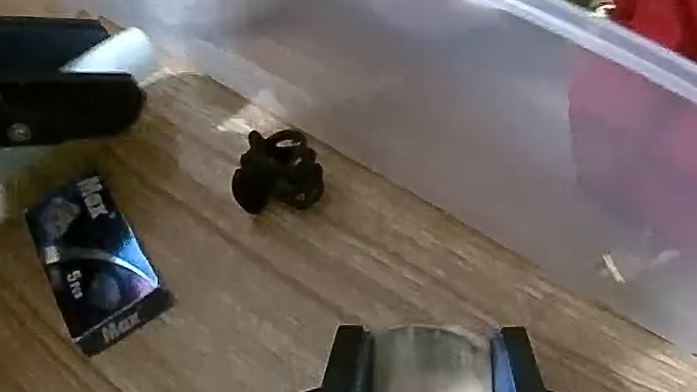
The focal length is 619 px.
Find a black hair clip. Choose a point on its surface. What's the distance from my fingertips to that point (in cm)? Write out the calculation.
Where the fingertips would meet: at (430, 366), depth ≈ 12.9 cm
Black hair clip: at (281, 172), depth ≈ 14.9 cm
Forward = object depth - fingertip depth = 14.9 - 12.9 = 2.0 cm
Right of the fingertips ≈ -3.6 cm
Down from the fingertips ≈ -4.2 cm
Straight-line distance = √(forward² + right² + down²) = √(2.0² + (-3.6)² + (-4.2)²) = 5.9 cm
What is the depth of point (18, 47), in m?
0.145
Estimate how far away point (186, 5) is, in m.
0.159
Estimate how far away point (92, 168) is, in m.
0.165
